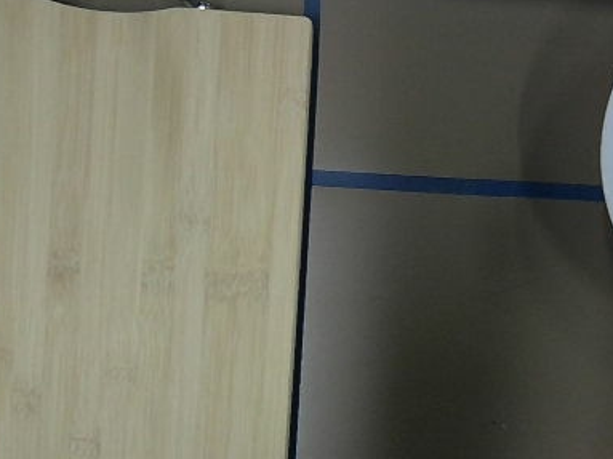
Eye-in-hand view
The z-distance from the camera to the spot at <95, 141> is 44.9cm.
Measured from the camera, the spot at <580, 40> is 43.6cm away.
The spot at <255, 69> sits 43.9cm from the camera.
